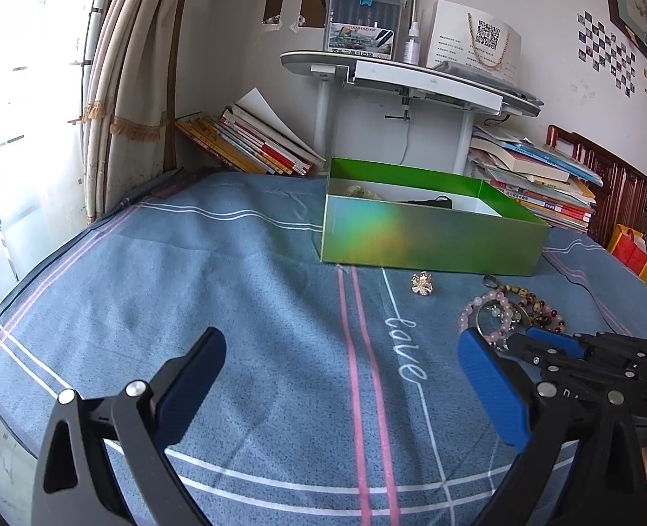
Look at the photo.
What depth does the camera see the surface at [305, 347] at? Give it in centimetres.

19.8 centimetres

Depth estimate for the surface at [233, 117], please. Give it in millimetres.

483 millimetres

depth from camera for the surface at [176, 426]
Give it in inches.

2.6 inches

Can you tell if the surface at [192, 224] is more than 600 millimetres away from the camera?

nope

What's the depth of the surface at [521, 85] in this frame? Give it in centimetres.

53.6 centimetres

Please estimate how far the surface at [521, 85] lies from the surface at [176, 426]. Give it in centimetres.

92.7 centimetres

